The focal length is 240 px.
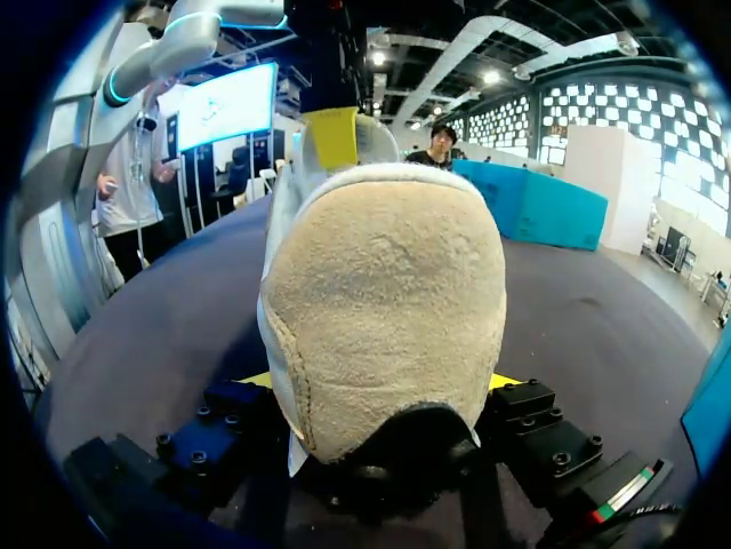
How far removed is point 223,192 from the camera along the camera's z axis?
224.6 centimetres

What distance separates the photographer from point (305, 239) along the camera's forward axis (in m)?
0.054

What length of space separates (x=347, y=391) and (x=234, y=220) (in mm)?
566

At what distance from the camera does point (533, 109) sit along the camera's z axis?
4.025 metres

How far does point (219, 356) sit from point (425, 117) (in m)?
7.542

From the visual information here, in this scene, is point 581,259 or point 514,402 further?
point 581,259

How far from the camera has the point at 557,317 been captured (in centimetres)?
19.6

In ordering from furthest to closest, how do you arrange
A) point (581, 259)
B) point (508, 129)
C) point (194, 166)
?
point (508, 129)
point (194, 166)
point (581, 259)

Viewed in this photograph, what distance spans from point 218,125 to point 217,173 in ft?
4.951

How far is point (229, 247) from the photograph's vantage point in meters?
0.322

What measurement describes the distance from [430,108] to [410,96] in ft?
2.191

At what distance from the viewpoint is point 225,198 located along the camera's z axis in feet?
7.554

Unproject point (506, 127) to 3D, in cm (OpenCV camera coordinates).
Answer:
(337.6, -415.1, 488.0)

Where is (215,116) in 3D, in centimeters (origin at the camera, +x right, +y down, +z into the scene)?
(-142.7, -141.5, 131.8)

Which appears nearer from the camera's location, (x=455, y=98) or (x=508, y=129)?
(x=508, y=129)

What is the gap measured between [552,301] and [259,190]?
357.0cm

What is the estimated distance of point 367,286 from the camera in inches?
2.09

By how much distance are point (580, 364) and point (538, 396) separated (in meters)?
0.140

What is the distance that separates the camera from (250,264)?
26.9 cm

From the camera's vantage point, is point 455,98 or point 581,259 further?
point 455,98

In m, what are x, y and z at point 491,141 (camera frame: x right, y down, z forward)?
(3.065, -3.895, 5.369)

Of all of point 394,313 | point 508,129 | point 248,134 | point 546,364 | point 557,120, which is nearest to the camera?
point 394,313

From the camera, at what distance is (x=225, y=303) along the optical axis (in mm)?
196
